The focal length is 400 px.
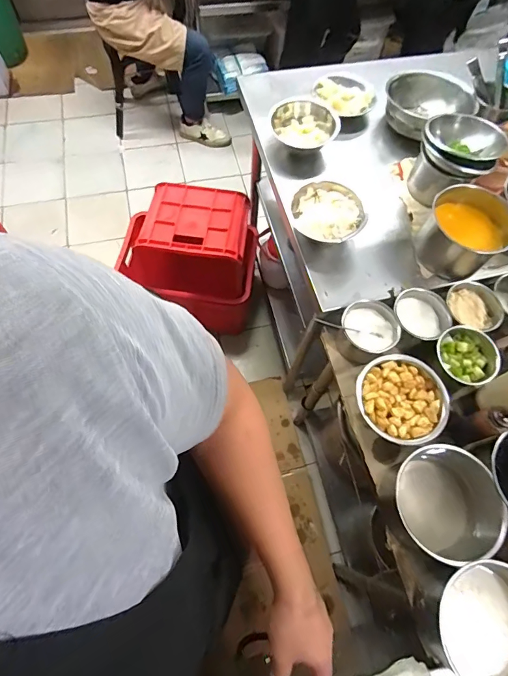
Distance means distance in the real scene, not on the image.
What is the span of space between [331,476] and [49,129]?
2.01 meters

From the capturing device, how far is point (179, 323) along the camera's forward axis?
0.930 feet

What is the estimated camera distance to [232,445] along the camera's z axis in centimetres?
41.1

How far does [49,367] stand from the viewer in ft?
0.50

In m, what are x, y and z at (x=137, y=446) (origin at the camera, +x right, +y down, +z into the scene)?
(-0.056, 0.052, 0.192)

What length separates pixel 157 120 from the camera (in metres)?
1.94

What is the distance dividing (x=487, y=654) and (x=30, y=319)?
766mm

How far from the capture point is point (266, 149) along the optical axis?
0.98 m

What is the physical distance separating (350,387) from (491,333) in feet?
1.13

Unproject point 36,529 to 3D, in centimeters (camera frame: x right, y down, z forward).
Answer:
(-8.2, 7.2, 15.2)

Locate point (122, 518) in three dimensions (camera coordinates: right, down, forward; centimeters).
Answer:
(-6.1, 8.3, 18.5)

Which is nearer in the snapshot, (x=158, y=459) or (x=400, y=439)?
(x=158, y=459)

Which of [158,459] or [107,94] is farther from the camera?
[107,94]

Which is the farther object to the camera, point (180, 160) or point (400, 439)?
point (180, 160)

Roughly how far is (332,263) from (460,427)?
1.331 ft

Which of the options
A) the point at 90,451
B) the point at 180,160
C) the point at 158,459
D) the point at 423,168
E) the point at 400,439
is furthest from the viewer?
the point at 180,160

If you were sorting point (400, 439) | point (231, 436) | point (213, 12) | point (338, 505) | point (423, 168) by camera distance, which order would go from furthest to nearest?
point (213, 12)
point (338, 505)
point (423, 168)
point (400, 439)
point (231, 436)

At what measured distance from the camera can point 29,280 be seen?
158mm

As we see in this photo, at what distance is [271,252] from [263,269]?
0.236 ft

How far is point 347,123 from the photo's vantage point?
995 mm

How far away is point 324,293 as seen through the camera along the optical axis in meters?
0.82

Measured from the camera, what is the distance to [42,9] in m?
2.03

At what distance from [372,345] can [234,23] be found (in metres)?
1.73
